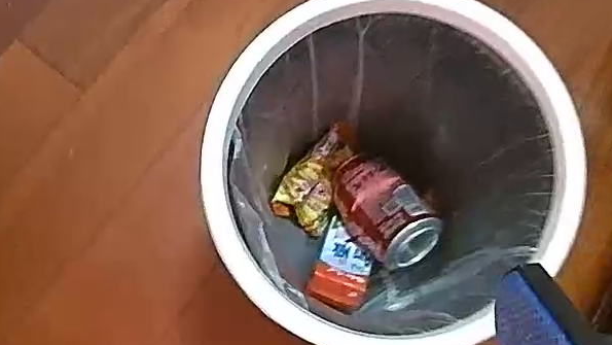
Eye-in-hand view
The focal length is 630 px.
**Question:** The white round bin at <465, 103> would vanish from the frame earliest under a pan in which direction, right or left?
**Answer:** left

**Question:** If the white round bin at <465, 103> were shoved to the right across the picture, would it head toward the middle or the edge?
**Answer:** the edge

